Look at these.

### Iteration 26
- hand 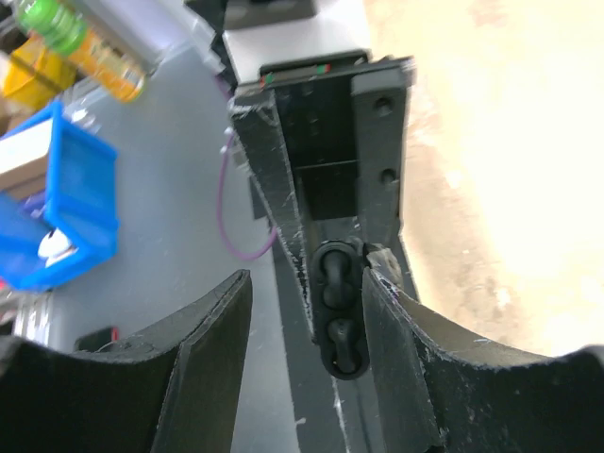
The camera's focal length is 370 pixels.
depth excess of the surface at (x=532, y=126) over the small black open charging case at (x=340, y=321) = 20 centimetres

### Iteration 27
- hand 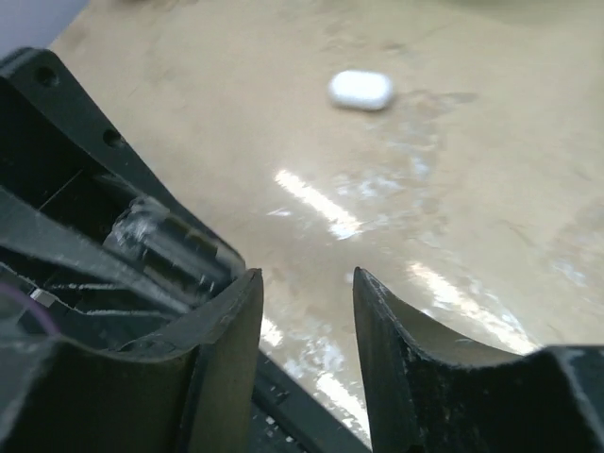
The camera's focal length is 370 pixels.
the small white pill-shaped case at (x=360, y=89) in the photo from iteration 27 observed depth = 39 centimetres
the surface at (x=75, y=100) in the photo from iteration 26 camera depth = 76 centimetres
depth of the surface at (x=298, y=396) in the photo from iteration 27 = 34 centimetres
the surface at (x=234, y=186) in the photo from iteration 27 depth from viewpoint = 42 centimetres
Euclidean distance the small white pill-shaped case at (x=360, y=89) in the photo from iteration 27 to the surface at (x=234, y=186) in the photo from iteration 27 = 17 centimetres
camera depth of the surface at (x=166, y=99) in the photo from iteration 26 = 63 centimetres
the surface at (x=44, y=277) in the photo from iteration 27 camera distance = 17 centimetres
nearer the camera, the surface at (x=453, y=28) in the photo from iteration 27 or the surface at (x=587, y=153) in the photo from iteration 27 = the surface at (x=587, y=153) in the photo from iteration 27
